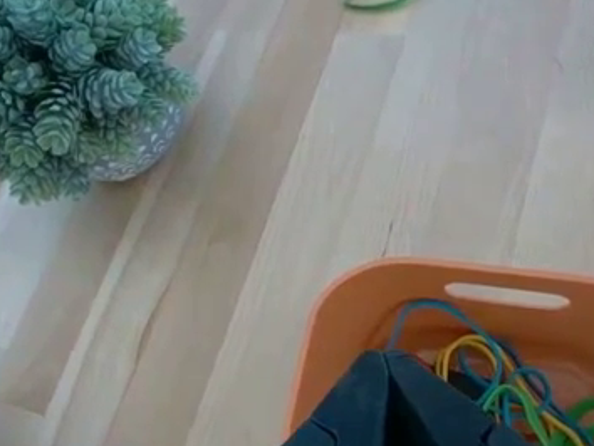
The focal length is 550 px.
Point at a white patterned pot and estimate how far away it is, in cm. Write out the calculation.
Pixel: (155, 140)
Endpoints: (105, 180), (182, 118)
Size in pixels = √((182 - 105)² + (180 - 118)²) = 99 px
Real size ≈ 6.3 cm
Distance from the camera = focal length × real size / size in pixels = 550 × 6.3 / 99 = 35.0 cm
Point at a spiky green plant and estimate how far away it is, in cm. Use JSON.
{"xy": [36, 71], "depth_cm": 25.5}
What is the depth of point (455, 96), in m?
0.32
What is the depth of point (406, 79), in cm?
33.6
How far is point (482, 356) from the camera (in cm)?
25.2
